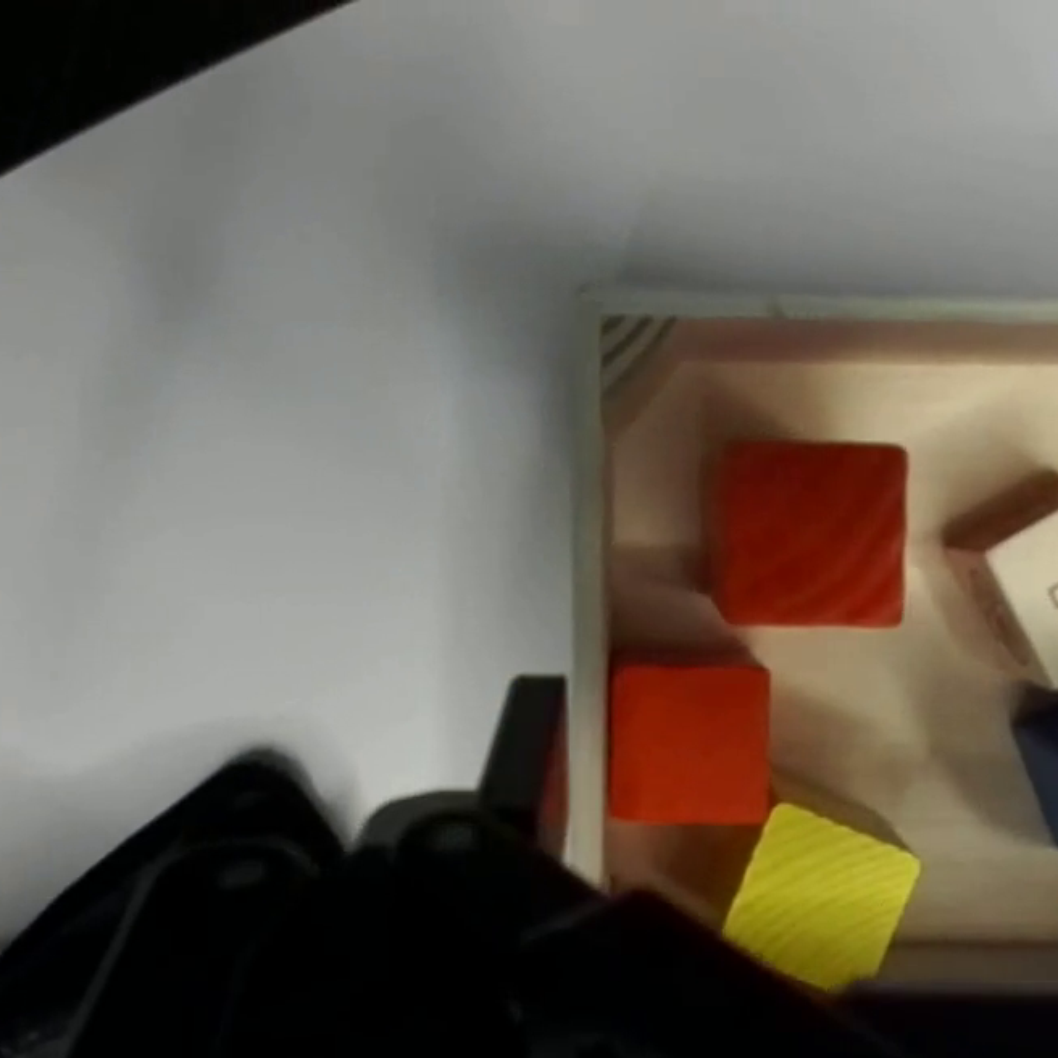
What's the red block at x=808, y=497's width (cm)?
3.4 cm
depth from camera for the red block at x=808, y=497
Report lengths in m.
0.203 m
